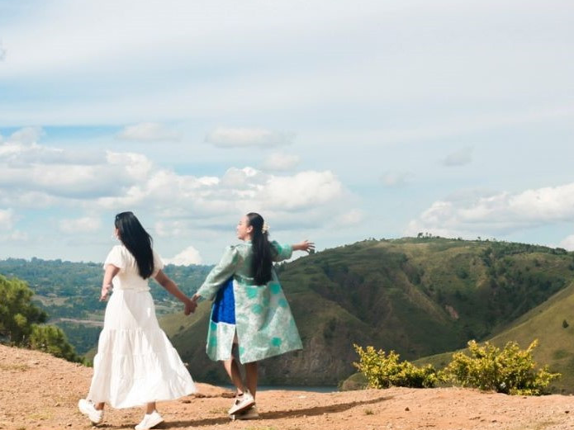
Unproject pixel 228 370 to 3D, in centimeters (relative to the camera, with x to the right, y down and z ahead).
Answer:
(-79, 211, 1229)

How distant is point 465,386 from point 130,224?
22.5 feet

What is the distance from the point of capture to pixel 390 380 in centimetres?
1601

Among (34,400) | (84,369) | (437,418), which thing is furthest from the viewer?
(84,369)

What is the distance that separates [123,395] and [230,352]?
4.78ft

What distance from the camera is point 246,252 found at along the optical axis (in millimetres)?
11677

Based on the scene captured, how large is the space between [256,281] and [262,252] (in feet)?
1.38

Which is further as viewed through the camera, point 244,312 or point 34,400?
point 34,400

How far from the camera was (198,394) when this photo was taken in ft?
51.3

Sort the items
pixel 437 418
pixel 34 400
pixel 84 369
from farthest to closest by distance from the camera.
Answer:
pixel 84 369 > pixel 34 400 > pixel 437 418

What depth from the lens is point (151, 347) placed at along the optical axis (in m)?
11.7

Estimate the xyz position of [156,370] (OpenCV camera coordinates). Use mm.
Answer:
(-1656, 1984, 11583)

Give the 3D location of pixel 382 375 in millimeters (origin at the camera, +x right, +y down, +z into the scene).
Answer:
(1692, 2846, 16078)

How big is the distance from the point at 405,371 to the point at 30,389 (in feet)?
21.3

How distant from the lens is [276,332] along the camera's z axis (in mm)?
11793

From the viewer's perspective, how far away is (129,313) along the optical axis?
11.6 m

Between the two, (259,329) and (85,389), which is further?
(85,389)

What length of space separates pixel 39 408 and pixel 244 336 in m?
4.46

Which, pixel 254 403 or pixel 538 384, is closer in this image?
pixel 254 403

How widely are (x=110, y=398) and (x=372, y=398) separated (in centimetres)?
409

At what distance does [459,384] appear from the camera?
15.8 meters

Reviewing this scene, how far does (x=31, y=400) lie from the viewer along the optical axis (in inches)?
584

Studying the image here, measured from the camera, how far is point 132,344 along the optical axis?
459 inches
